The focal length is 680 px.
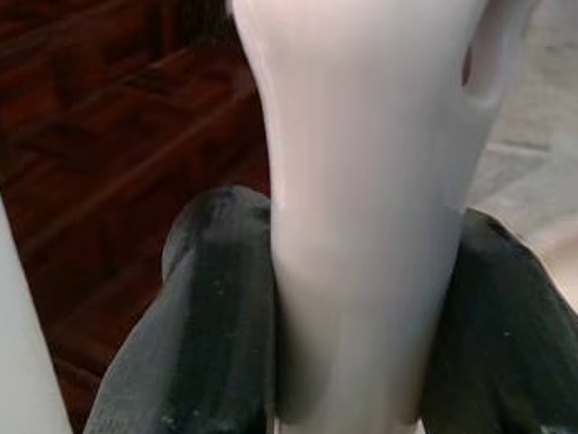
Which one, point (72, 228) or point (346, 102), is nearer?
point (346, 102)

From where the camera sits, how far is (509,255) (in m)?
0.07

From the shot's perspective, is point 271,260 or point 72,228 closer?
point 271,260

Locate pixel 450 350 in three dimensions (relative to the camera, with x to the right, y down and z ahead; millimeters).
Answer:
(18, 14, 74)

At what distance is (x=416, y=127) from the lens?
0.06m

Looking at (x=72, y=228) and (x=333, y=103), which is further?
(x=72, y=228)

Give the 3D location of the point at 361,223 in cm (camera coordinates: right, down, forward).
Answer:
(0.7, 0.1, 6.5)

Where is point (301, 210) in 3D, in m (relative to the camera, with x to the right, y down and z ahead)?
(0.001, -0.001, 0.067)

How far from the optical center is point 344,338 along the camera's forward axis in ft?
0.24

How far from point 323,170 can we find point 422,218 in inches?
0.44

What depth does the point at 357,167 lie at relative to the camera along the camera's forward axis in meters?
0.06

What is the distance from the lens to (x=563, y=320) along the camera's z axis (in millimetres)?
66

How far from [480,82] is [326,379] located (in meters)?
0.04

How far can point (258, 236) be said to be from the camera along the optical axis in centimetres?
7.8

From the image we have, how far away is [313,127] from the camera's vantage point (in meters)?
0.06

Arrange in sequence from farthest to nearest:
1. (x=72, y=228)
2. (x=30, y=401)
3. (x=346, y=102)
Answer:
(x=72, y=228) → (x=30, y=401) → (x=346, y=102)

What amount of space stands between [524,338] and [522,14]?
30 millimetres

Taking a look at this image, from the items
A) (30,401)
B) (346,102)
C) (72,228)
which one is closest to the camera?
(346,102)

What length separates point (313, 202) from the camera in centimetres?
6.6

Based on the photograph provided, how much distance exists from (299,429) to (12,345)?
1.640ft

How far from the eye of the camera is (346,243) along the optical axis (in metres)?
0.07

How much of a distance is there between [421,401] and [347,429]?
0.01 meters
